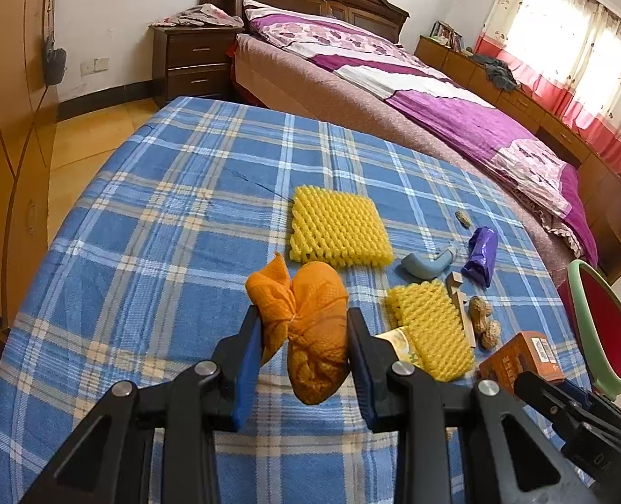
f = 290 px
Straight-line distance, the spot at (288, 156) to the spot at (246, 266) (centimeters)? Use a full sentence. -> The segment joining the spot at (288, 156) and the spot at (246, 266) has a length of 15.9 cm.
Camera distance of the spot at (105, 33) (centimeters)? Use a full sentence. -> The distance between the lens and the spot at (105, 33) is 93.7 cm.
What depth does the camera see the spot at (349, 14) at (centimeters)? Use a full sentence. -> The spot at (349, 14) appears at a camera distance of 174.9 cm.
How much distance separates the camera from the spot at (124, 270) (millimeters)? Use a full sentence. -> The spot at (124, 270) appears at a camera distance of 167 mm.
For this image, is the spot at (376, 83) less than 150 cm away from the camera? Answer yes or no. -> Yes
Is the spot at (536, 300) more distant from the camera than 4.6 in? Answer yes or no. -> Yes
